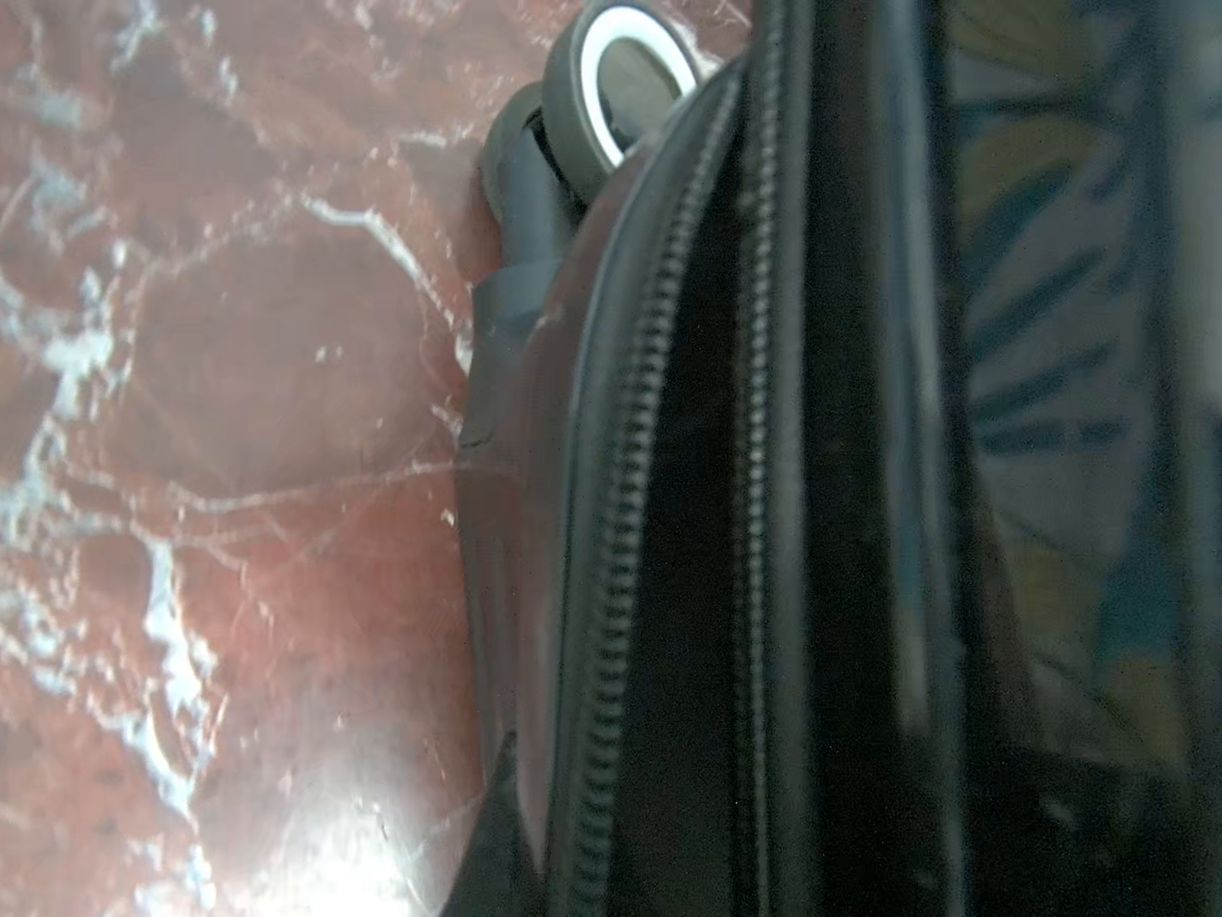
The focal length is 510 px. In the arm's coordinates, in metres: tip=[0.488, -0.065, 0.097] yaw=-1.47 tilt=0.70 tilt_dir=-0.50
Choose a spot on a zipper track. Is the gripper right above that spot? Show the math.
Zipper track: pixel (583, 867)
Where the gripper would land: (441, 646)
Gap right in the picture ~ -0.014 m, after correcting for the viewing angle (in raw pixels, the point is right of the landing spot)
Gap up in the picture ~ 0.004 m
Picture right, in the arm's axes = (cos(yaw), sin(yaw)) = (cos(-1.47), sin(-1.47)) = (0.101, -0.995)
Picture up, in the arm's axes = (-sin(yaw), cos(yaw)) = (0.995, 0.101)
Move = gap right * picture right + gap up * picture up = -0.014 * (0.101, -0.995) + 0.004 * (0.995, 0.101) = (0.003, 0.014) m
Goal = tip + move = (0.488, -0.065) + (0.003, 0.014) = (0.491, -0.051) m
Length of the move = sqrt(0.003**2 + 0.014**2) = 0.014 m
Lined up (within 0.02 m)? 0.014 < 0.02, so yes
